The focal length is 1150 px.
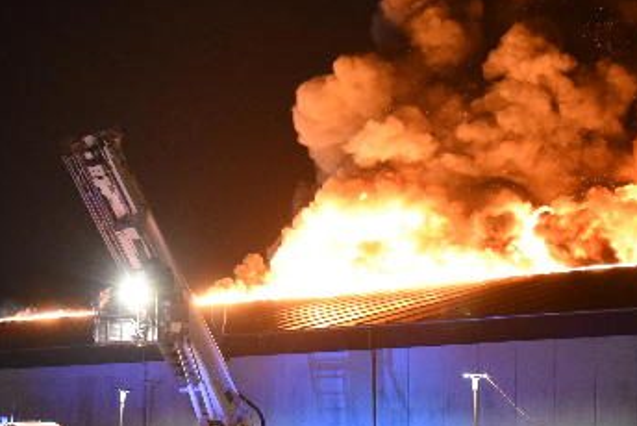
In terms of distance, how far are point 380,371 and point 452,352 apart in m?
2.42

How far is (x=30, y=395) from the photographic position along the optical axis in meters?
41.0

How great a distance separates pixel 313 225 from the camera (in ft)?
157

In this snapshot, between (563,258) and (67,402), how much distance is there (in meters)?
18.7

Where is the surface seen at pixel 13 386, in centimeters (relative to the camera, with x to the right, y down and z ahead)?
(-1109, 630, 4144)

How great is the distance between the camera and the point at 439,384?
32.9 meters

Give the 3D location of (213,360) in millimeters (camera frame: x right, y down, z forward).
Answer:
(-2338, 3288, 25510)

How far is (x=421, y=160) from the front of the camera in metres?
47.8

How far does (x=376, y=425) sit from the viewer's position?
33818 mm

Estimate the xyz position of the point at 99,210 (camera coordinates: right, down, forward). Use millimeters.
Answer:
(-4612, -52, 24214)

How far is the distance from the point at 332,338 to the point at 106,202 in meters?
12.4

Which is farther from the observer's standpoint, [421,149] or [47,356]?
[421,149]

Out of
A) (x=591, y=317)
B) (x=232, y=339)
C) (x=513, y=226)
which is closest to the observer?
(x=591, y=317)

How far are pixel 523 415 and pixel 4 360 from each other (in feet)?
66.0

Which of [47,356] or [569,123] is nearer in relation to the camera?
[47,356]

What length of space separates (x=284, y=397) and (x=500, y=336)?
749 cm

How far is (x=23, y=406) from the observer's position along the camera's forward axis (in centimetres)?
4107

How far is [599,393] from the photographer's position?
99.7ft

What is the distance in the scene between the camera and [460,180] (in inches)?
1860

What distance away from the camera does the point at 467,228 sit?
4507 cm

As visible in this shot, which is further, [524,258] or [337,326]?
[524,258]

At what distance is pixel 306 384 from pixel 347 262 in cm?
1067

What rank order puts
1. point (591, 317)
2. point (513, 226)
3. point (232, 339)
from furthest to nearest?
point (513, 226)
point (232, 339)
point (591, 317)
